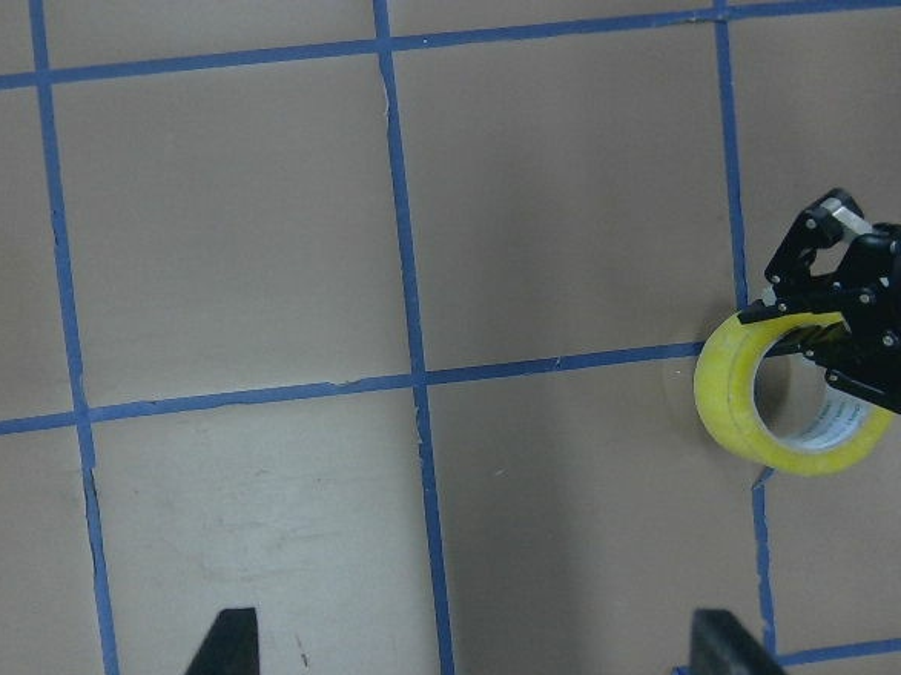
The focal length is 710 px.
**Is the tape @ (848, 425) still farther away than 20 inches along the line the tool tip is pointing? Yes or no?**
no

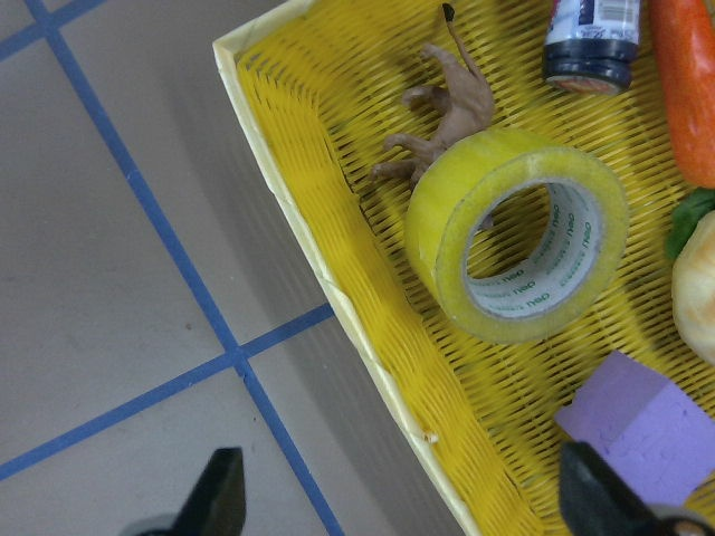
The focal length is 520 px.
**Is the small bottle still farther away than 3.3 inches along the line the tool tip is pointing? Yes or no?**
yes

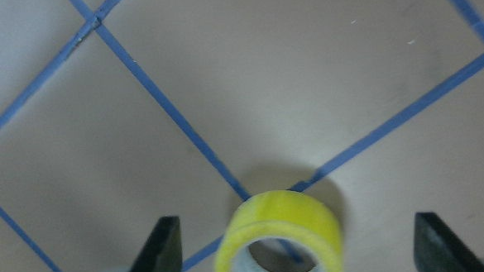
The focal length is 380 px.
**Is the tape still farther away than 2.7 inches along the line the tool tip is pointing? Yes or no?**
yes

